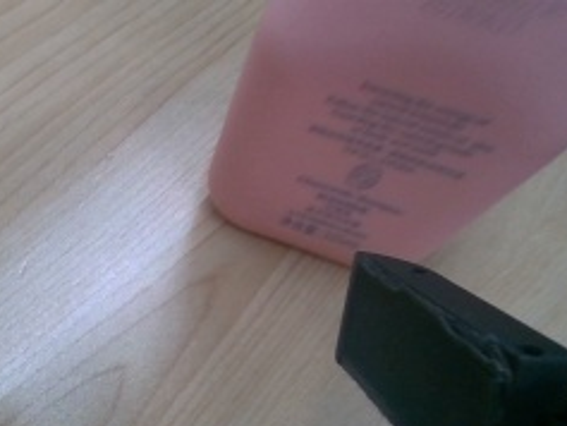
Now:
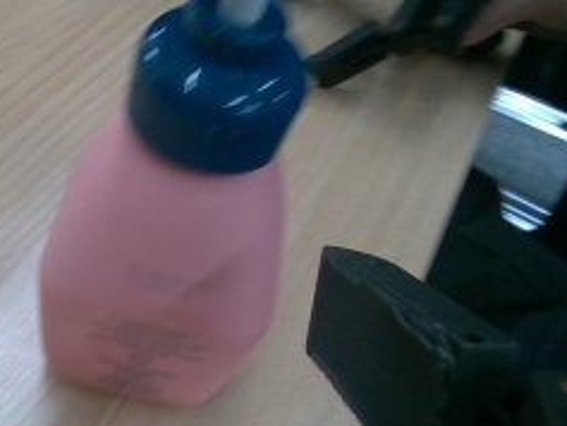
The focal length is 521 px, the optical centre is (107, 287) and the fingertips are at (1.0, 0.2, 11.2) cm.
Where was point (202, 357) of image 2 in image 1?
[467, 171]
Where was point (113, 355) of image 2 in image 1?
[325, 171]
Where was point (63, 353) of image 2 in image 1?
[252, 167]
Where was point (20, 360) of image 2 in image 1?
[172, 199]
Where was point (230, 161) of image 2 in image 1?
out of view
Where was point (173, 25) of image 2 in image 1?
out of view
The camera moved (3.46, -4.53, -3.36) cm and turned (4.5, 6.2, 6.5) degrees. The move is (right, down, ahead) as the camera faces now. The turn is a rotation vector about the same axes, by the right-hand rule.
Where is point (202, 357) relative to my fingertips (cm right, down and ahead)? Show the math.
Match in image 1: (467, 171)
Lens distortion: small
Without the rotation = (467, 171) rotated by (-4.5, -6.2, -6.5) degrees = (373, 185)
Disparity in y = 185 - 357 = -172 px
Pixels from centre = 185 - 287 = -102 px
Depth = (focal length * move down - pixels from centre * move ahead) / disparity = (521 * (-4.53) - (-102) * (-3.36)) / (-172) = (-2360.13 - 342.72) / (-172) = -2702.85 / (-172) = 15.7 cm
Right of the camera = (x - centre x) * depth / focal length = (202 - 107) * 15.7 / 521 = 2.9 cm
Down from the camera = (y - centre y) * depth / focal length = (357 - 287) * 15.7 / 521 = 2.1 cm
From the fingertips = (right, down, depth) - fingertips = (2.9, 2.1, 15.7) - (1.0, 0.2, 11.2) = (1.9, 1.9, 4.5) cm
If I closed now, would that point be between the fingertips? no
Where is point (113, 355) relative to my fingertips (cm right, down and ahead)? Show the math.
Match in image 1: (325, 171)
Lens distortion: small
Without the rotation = (325, 171) rotated by (-4.5, -6.2, -6.5) degrees = (247, 197)
Disparity in y = 197 - 355 = -158 px
Pixels from centre = 197 - 287 = -90 px
Depth = (focal length * move down - pixels from centre * move ahead) / disparity = (521 * (-4.53) - (-90) * (-3.36)) / (-158) = (-2360.13 - 302.4) / (-158) = -2662.53 / (-158) = 16.9 cm
Right of the camera = (x - centre x) * depth / focal length = (113 - 107) * 16.9 / 521 = 0.2 cm
Down from the camera = (y - centre y) * depth / focal length = (355 - 287) * 16.9 / 521 = 2.2 cm
From the fingertips = (right, down, depth) - fingertips = (0.2, 2.2, 16.9) - (1.0, 0.2, 11.2) = (-0.8, 2.0, 5.7) cm
If I closed now, would that point be between the fingertips? no
